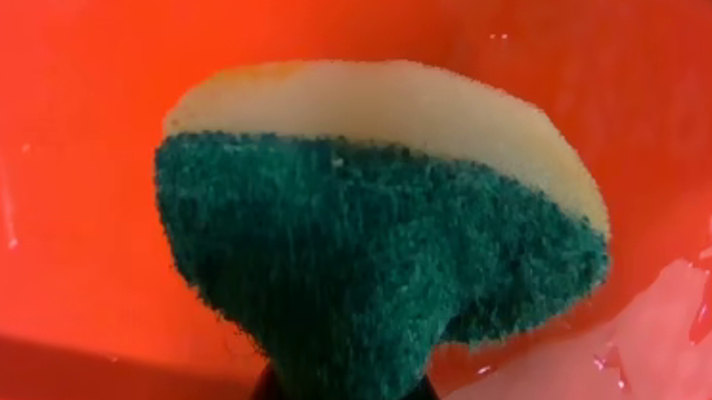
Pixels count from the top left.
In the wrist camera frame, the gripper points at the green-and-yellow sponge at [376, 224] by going up.
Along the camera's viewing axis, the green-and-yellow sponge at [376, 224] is 2.7 in out.
